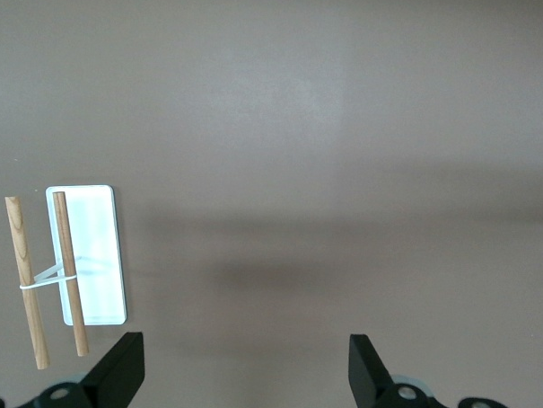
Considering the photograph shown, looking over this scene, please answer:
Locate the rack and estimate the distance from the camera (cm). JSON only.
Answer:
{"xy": [97, 252], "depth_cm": 57.5}

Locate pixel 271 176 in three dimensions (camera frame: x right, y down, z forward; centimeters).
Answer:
(0.0, -4.3, 55.6)

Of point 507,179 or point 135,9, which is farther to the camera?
point 507,179

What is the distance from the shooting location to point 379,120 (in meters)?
0.541

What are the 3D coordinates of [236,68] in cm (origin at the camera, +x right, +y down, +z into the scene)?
(-5.3, -20.5, 53.0)

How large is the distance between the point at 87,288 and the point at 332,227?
426mm

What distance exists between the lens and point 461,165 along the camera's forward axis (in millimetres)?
551

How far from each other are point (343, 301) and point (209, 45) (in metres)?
0.462

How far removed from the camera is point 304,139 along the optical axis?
546 millimetres

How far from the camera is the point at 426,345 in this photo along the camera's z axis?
1.973 feet

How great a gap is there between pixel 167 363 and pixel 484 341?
55.9cm

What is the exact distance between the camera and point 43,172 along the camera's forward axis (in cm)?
55.6

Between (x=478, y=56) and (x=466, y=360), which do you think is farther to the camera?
(x=466, y=360)

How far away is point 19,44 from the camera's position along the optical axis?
1.725ft

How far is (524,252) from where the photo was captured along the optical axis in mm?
573

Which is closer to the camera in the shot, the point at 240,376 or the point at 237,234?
the point at 237,234

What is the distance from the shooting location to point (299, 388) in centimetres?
61.7

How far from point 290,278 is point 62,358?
435 millimetres
